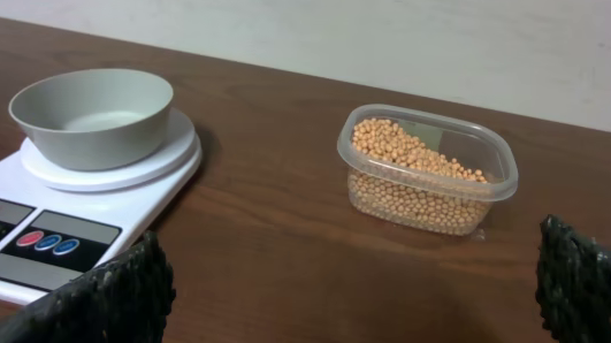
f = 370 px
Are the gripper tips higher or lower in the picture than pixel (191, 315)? higher
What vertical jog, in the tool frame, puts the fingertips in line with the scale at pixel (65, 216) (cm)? down by 10.3 cm
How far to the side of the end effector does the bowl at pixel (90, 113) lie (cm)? left by 24.9 cm
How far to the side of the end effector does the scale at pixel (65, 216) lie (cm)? left by 21.3 cm
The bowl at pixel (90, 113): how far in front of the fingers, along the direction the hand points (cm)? 26.3 cm
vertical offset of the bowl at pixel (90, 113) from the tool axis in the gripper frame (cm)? down by 6.1 cm
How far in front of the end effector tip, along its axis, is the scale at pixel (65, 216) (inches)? 6.2 in
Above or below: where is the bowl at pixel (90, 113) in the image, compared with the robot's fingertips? above
